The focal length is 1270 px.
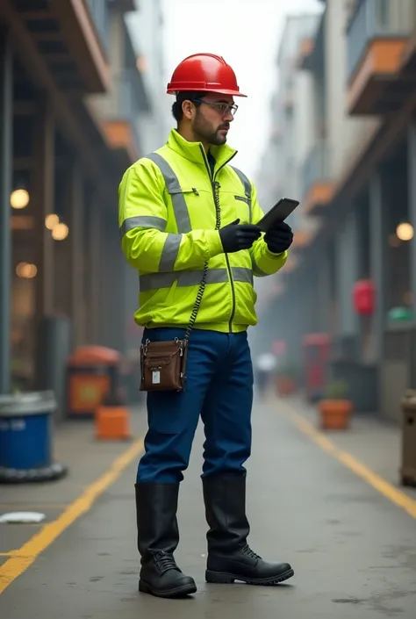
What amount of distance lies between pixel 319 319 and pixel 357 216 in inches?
563

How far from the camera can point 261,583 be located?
628cm

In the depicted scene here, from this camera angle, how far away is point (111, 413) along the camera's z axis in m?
19.5

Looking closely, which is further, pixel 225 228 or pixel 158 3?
pixel 158 3

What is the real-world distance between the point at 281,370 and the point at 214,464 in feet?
137

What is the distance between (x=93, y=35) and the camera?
830 inches

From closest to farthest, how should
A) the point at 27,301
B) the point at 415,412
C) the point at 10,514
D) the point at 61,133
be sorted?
the point at 10,514, the point at 415,412, the point at 61,133, the point at 27,301

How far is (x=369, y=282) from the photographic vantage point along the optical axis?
1185 inches

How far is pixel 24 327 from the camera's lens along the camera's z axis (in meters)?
35.7

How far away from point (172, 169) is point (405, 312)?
56.3ft

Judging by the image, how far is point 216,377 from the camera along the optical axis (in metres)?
6.32

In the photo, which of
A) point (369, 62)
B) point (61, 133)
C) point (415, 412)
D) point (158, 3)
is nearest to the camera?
point (415, 412)

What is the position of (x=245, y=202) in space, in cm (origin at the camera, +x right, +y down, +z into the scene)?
(19, -55, 651)

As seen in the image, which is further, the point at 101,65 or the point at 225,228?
the point at 101,65

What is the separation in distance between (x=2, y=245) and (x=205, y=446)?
1167 cm

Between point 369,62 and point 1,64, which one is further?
point 369,62

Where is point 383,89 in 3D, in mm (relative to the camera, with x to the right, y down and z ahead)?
(3027, -3794, 22000)

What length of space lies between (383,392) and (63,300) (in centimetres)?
728

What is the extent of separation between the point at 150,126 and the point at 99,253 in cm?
2538

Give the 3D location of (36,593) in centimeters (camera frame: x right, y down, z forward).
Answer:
(-82, 136, 612)

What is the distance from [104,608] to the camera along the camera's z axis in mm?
5691

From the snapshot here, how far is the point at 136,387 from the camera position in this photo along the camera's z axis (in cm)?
3559

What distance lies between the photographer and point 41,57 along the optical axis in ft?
69.4
